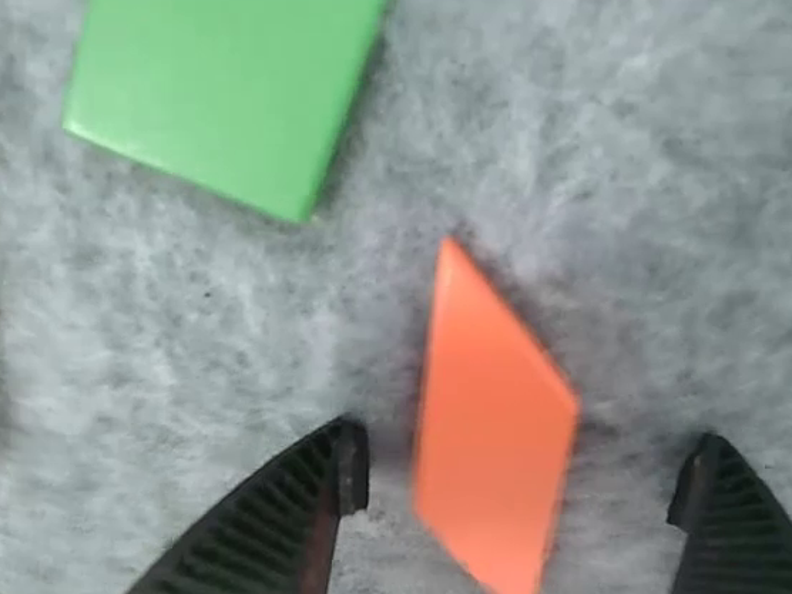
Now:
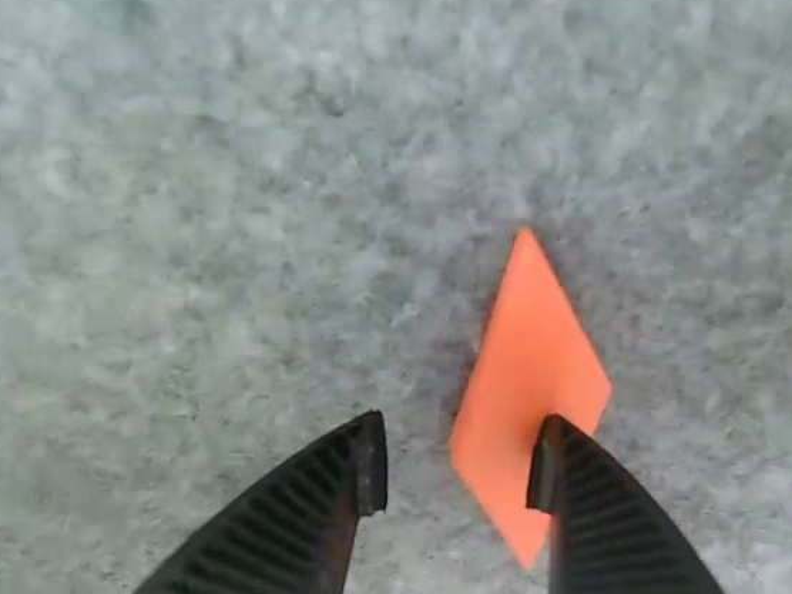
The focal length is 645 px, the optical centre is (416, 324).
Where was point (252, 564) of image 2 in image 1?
on the gripper
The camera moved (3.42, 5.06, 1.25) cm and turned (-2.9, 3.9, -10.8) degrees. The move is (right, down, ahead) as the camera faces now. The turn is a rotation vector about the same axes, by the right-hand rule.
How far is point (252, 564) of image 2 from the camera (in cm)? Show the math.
Match in image 1: it moves with the camera, so can't triangulate
Estimated depth ≈ 8.9 cm
